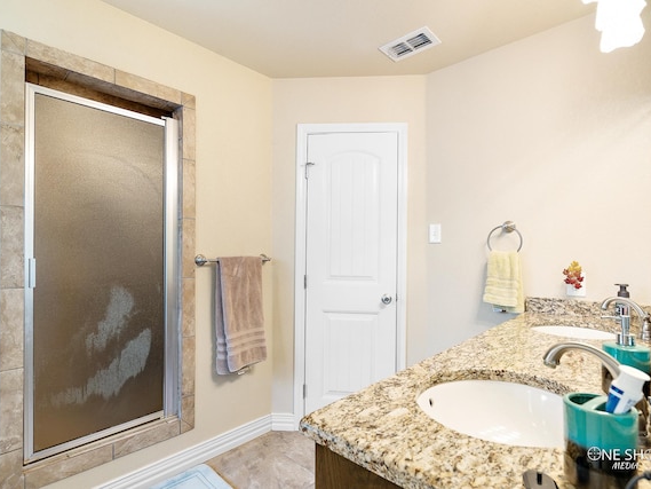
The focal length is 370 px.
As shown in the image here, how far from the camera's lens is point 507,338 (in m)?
1.36

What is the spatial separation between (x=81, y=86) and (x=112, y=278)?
911mm

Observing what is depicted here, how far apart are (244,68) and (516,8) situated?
1508 mm

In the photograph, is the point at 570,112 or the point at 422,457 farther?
the point at 570,112

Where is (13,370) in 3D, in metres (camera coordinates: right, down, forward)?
(-1.23, 0.50, 1.42)

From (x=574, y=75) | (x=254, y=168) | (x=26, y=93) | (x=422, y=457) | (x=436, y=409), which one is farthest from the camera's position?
(x=254, y=168)

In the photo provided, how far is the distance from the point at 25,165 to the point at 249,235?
119 cm

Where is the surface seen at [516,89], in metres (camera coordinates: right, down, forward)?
(1.03, -0.83, 2.04)

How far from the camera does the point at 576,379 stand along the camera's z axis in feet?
3.06

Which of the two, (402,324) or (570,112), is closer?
(570,112)

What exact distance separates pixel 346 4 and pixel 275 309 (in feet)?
5.93

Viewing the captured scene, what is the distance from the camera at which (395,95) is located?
242 centimetres

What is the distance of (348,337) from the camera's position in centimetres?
247

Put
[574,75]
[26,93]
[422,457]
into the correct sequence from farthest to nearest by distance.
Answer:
[574,75] > [26,93] > [422,457]

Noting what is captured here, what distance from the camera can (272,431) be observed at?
8.13 feet

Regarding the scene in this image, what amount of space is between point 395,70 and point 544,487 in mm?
2323

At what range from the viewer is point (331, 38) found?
2.00m

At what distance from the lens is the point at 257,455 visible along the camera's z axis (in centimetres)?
218

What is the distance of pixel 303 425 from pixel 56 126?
5.45ft

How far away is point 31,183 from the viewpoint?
1.50 meters

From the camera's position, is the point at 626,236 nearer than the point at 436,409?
No

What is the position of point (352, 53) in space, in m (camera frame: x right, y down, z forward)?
(0.16, -1.10, 2.14)

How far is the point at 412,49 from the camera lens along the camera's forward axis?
6.90ft
